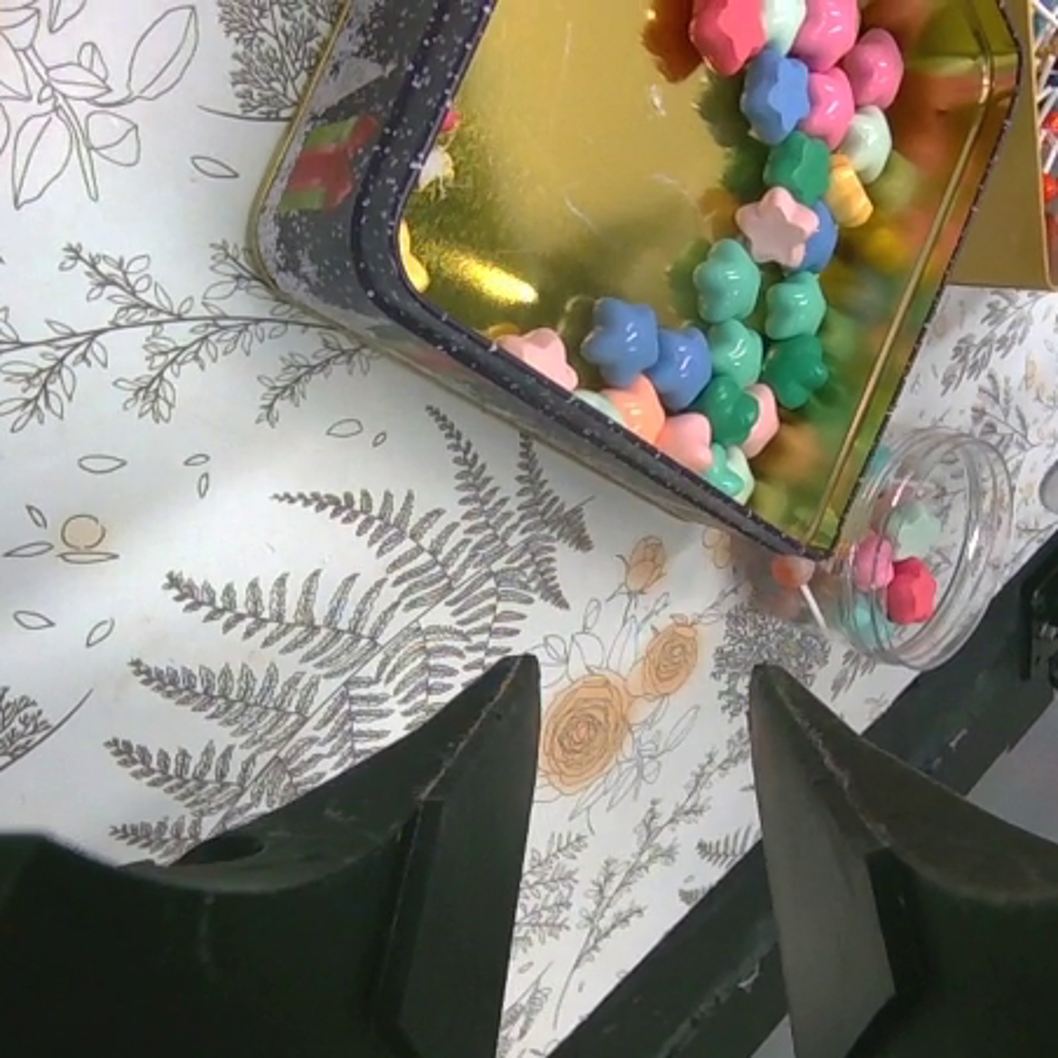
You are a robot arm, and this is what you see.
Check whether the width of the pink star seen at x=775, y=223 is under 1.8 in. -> Yep.
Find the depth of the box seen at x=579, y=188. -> Roughly 23.7 cm.
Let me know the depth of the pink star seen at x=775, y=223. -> Roughly 26.8 cm.
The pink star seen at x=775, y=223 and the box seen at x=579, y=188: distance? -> Roughly 6.3 cm.
